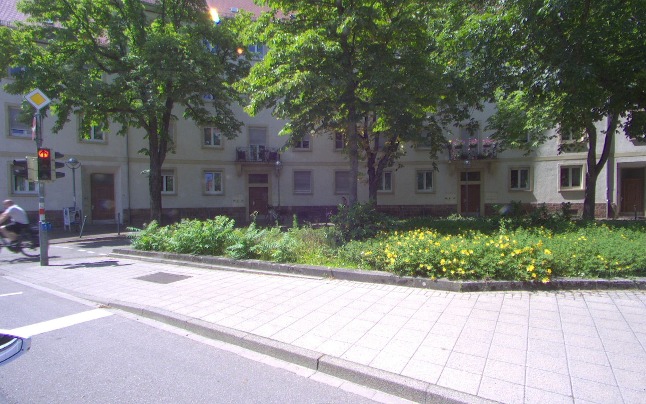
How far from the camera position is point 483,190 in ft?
77.1

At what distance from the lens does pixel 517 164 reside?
2288 cm

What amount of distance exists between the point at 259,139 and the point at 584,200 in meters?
22.1

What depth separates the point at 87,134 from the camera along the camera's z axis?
53.8 feet

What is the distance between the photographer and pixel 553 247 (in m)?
5.21

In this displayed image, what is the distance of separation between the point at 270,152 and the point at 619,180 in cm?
2285

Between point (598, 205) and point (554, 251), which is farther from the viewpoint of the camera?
point (598, 205)

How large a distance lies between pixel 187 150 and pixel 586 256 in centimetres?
2176

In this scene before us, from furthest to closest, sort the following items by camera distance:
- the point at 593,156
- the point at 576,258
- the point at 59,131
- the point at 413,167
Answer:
1. the point at 413,167
2. the point at 593,156
3. the point at 59,131
4. the point at 576,258

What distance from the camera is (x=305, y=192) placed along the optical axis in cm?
2421

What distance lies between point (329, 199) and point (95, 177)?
15.1m

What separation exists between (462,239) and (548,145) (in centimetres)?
2071

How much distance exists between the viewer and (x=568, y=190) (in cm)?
2200

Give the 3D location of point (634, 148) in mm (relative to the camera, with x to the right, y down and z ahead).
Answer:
(19346, -3535, 20580)

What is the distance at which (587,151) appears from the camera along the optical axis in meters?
21.5

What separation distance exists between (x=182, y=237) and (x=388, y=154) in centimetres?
1352

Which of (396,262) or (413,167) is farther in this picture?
(413,167)

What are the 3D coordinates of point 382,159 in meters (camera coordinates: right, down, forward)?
(3.62, -2.89, 20.37)

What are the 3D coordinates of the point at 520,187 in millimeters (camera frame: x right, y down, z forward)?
(13742, -1389, 23046)

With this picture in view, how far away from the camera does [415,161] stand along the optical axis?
2418 centimetres

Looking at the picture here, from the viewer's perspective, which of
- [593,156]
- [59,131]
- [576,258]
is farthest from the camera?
[593,156]

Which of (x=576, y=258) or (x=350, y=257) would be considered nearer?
(x=576, y=258)

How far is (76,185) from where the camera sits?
19.2 meters
